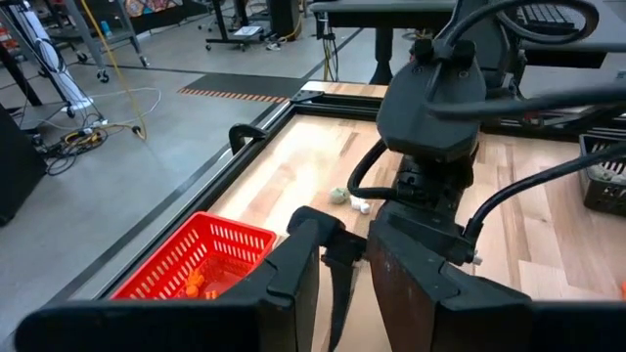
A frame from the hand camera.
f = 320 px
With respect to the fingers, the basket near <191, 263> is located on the left.
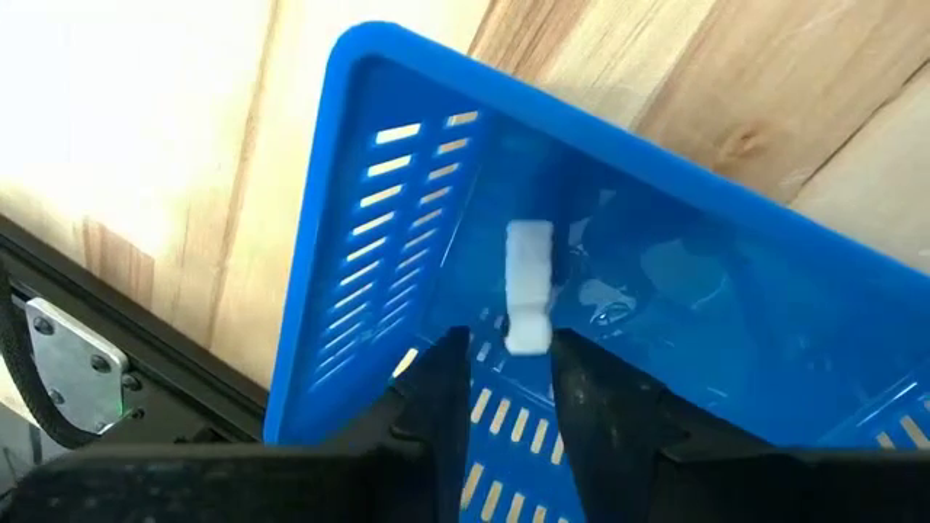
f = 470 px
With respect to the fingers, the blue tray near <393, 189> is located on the left.
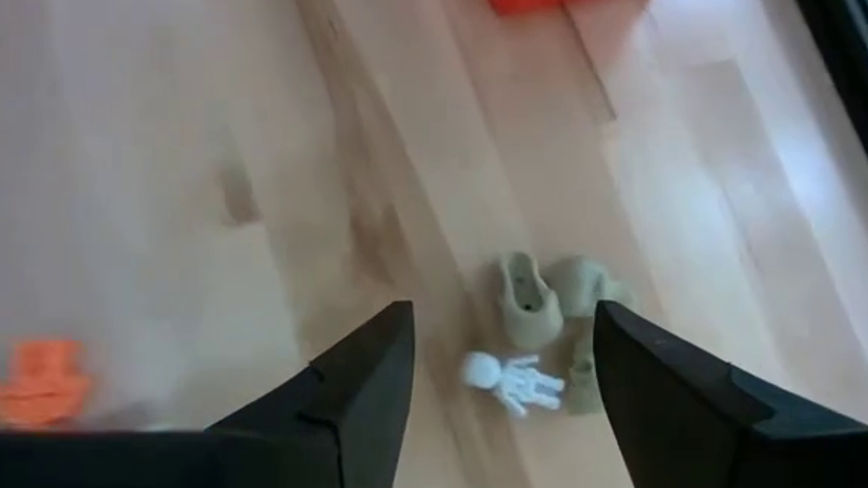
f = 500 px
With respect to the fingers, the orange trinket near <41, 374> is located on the left.
